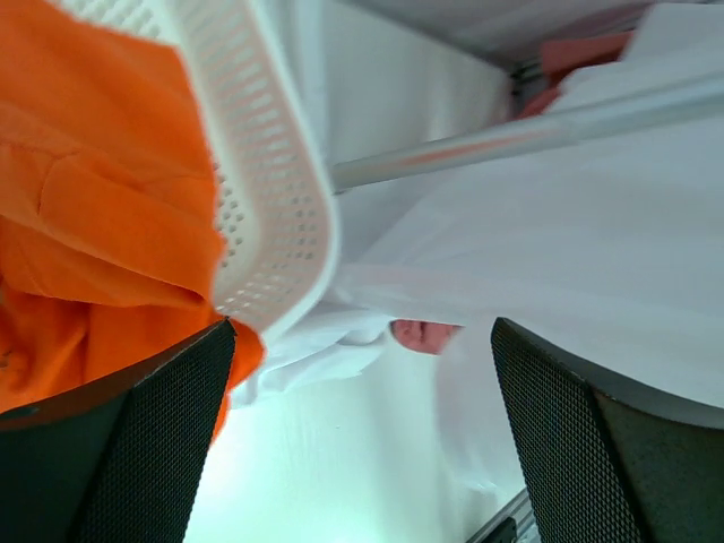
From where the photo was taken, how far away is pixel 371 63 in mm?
516

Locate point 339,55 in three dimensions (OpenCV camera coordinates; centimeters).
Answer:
(-2.9, -24.1, 48.3)

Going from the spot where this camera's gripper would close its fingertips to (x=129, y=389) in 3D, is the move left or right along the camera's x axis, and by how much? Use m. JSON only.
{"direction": "left", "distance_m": 0.045}

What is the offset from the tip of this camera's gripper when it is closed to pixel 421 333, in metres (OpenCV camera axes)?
(0.070, 0.054, 0.397)

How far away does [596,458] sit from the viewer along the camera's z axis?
83mm

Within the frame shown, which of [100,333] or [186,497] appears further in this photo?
[100,333]

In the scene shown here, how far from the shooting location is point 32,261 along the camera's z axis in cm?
21.0

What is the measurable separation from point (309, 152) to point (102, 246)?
0.176 meters

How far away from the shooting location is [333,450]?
46.5cm

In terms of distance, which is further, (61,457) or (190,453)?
(190,453)

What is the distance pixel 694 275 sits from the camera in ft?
0.924

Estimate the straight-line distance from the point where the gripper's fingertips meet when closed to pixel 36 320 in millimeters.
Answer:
187

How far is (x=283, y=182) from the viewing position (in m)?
0.369

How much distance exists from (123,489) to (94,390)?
0.020 metres

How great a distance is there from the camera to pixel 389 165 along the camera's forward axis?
372 millimetres

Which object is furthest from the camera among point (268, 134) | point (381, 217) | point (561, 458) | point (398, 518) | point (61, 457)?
point (398, 518)

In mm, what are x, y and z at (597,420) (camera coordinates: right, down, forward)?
(43, 27, 82)

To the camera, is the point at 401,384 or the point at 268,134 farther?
the point at 401,384

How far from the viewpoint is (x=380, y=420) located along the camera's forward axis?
1.687ft

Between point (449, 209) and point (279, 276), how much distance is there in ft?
0.539

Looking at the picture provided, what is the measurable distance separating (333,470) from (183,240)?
0.330m

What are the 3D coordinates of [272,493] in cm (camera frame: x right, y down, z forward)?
(-8.8, 20.6, 41.3)

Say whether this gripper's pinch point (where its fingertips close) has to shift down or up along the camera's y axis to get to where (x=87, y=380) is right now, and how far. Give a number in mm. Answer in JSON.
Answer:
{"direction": "down", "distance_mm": 39}

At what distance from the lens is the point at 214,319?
0.994 feet

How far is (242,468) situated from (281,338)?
121 millimetres

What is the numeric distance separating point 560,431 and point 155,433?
89 mm

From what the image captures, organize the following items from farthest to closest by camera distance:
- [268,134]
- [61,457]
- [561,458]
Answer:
[268,134] → [561,458] → [61,457]
